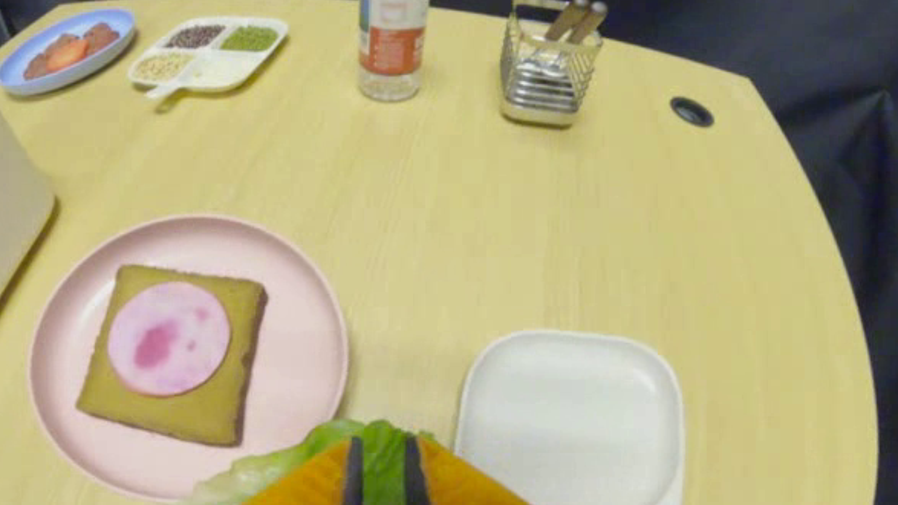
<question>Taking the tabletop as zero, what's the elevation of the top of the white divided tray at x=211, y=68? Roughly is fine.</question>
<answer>around 24 millimetres</answer>
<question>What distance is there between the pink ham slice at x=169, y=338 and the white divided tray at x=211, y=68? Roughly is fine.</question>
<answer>around 344 millimetres</answer>
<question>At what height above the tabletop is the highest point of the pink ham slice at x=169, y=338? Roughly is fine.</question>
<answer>around 33 millimetres</answer>
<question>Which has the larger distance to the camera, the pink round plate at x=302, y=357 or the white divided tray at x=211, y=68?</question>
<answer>the white divided tray</answer>
